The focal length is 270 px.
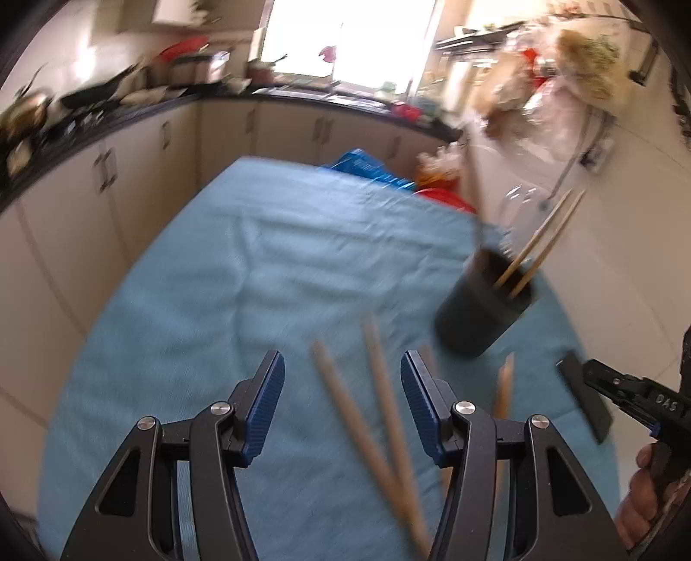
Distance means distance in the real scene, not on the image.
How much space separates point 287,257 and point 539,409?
0.363 meters

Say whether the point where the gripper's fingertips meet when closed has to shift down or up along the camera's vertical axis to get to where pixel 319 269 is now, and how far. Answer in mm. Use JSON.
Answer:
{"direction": "up", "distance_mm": 56}

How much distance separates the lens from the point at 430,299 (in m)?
0.320

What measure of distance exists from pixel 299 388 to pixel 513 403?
23.4 cm

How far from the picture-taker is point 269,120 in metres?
1.161

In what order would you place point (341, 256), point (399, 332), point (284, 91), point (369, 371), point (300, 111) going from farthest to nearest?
1. point (284, 91)
2. point (300, 111)
3. point (341, 256)
4. point (399, 332)
5. point (369, 371)

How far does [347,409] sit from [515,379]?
0.214 meters

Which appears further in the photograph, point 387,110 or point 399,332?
point 387,110

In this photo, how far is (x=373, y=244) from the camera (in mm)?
372

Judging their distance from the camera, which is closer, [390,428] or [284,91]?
[390,428]

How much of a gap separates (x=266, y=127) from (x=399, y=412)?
1.450 metres

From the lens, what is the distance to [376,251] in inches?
14.26

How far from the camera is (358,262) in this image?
0.335 meters

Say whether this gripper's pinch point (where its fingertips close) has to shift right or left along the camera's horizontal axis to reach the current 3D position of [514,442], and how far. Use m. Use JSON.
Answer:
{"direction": "right", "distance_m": 0.054}

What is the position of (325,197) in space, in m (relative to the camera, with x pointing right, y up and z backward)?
(-0.031, 0.157, -0.442)

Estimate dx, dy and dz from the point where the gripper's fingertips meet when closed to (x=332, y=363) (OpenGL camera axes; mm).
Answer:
(-9, -32, -97)

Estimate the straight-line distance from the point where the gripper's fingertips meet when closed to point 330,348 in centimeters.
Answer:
10.9

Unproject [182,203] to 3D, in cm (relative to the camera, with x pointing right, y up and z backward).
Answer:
(-93.4, 49.0, -128.5)

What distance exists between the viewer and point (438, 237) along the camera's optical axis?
43.9 cm

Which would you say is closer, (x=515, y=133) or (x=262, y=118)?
(x=515, y=133)

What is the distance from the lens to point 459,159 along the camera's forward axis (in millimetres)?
1061

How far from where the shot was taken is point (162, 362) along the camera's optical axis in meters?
0.179

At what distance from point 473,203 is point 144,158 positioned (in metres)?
1.442

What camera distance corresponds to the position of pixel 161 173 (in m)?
0.960

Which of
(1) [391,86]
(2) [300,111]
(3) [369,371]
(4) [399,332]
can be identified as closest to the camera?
(3) [369,371]

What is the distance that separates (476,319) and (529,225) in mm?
368

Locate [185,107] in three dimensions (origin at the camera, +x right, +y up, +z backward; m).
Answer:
(-0.797, 0.910, -0.927)
